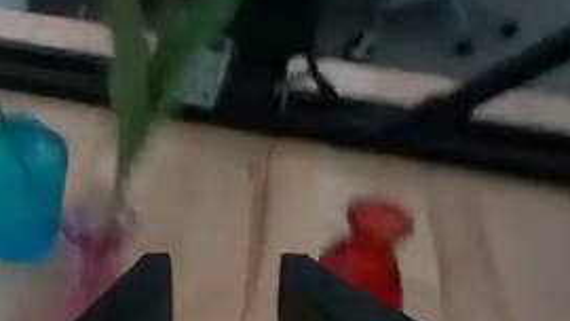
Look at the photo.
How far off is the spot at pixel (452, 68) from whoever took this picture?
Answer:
2854 mm.
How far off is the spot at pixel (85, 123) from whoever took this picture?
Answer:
621 mm.
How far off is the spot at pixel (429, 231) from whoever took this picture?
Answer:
574 mm.
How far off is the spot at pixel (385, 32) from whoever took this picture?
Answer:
3054 mm.
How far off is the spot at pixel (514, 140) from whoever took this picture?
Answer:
688 mm.
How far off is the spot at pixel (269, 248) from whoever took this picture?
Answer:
521 mm.
